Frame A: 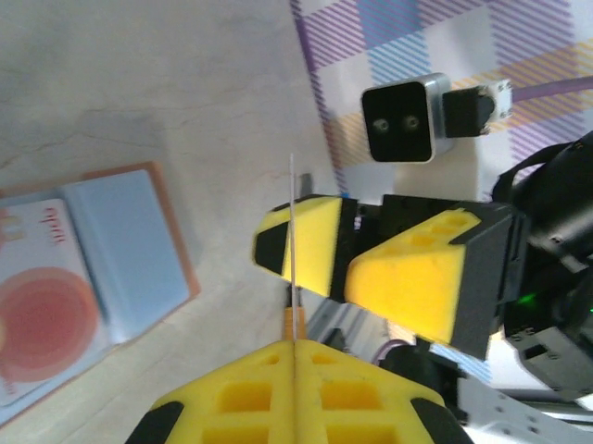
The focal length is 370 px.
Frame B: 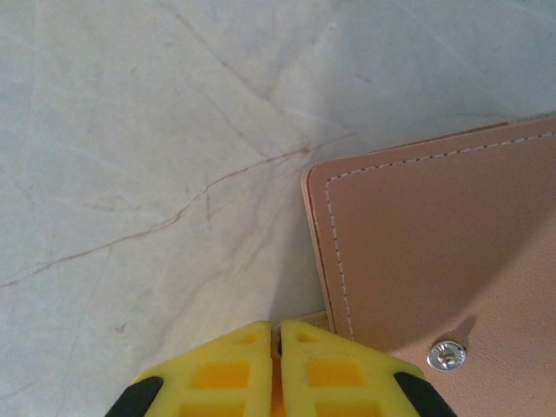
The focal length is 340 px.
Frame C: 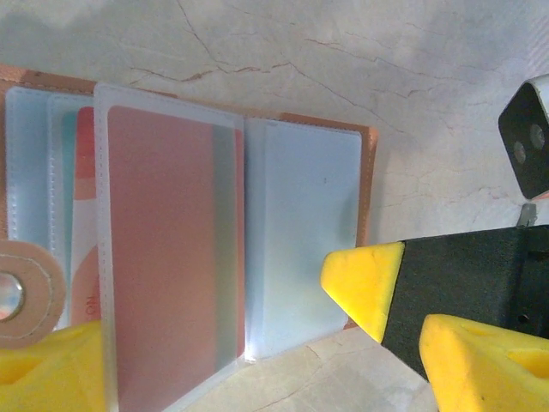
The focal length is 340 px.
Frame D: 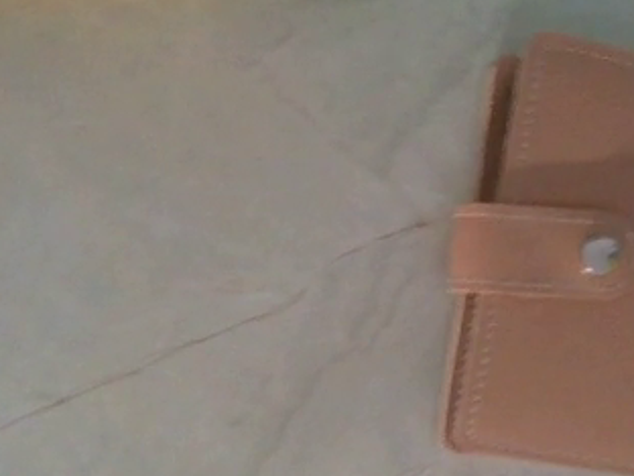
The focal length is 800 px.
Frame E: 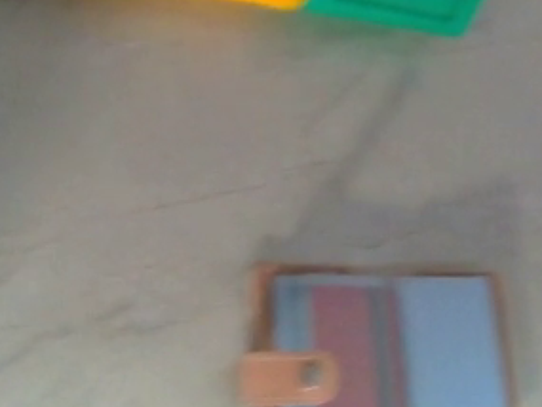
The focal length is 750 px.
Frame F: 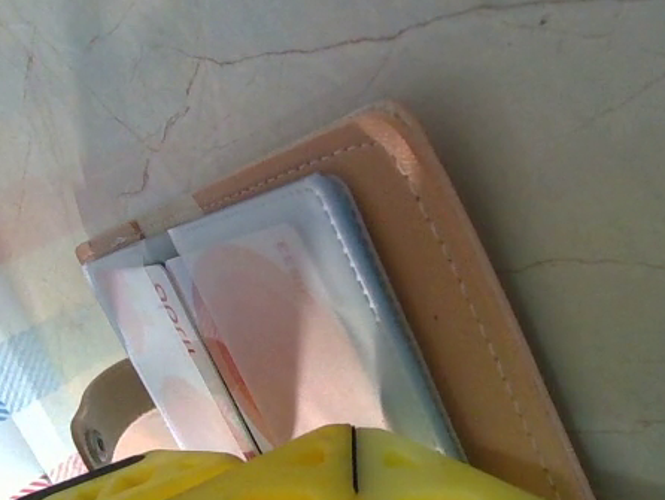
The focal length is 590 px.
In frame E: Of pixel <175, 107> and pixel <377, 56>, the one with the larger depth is pixel <377, 56>.
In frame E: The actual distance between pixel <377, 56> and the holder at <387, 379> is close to 7.3 inches.
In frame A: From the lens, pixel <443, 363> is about 14.1 inches away.
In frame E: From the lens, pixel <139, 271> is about 13.1 inches away.
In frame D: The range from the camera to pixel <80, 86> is 7.7 inches.
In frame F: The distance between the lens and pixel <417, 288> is 3.0 inches.
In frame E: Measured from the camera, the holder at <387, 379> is 14.8 inches away.
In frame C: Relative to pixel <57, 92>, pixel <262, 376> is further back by 2.1 inches.
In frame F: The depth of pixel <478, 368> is 3.0 inches.
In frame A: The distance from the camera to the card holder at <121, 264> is 8.5 inches.
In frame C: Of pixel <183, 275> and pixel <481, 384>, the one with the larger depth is pixel <183, 275>.
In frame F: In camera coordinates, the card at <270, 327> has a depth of 4.1 inches.
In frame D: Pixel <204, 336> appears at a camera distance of 7.8 inches.
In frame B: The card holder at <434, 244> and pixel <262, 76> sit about 2.3 inches from each other.
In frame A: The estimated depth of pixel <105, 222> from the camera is 8.3 inches.
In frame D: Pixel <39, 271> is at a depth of 7.7 inches.
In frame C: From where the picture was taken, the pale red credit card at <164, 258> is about 3.8 inches away.
